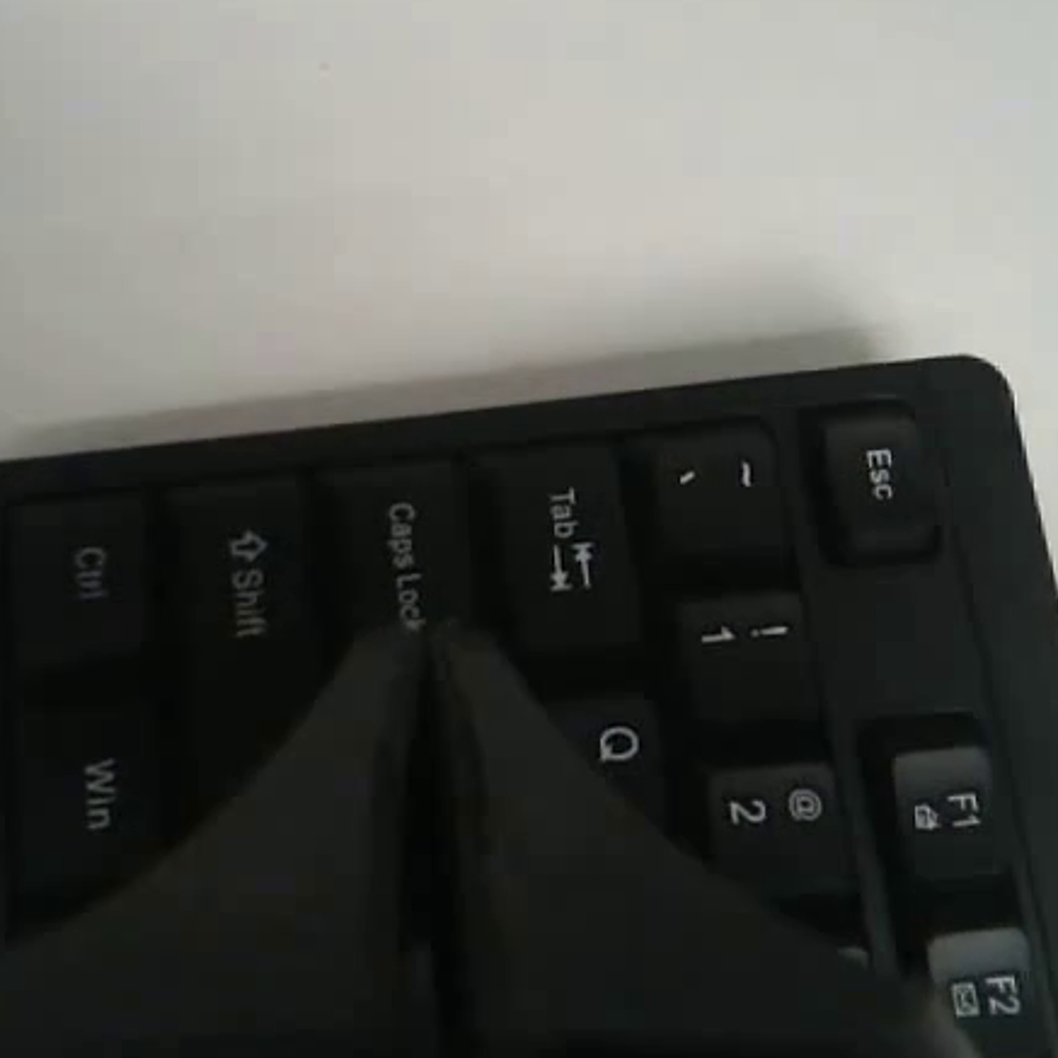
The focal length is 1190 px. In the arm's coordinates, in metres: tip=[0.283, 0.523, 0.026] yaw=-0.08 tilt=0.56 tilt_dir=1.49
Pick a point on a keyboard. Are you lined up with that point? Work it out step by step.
Keyboard: pixel (768, 594)
Spot straight below the gripper: (415, 756)
Error right in the image ≈ 0.040 m
Error up in the image ≈ 0.019 m
Image right, in the arm's axes = (cos(yaw), sin(yaw)) = (cos(-0.08), sin(-0.08)) = (0.997, -0.080)
Image up, in the arm's axes = (-sin(yaw), cos(yaw)) = (0.080, 0.997)
Move = error right × image right + error up × image up = 0.040 × (0.997, -0.080) + 0.019 × (0.080, 0.997) = (0.041, 0.016) m
New position = tip + move = (0.283, 0.523) + (0.041, 0.016) = (0.324, 0.539) m
Length of the move = √(0.041² + 0.016²) = 0.044 m
Lined up (within 0.02 m)? 0.044 ≥ 0.02, so no
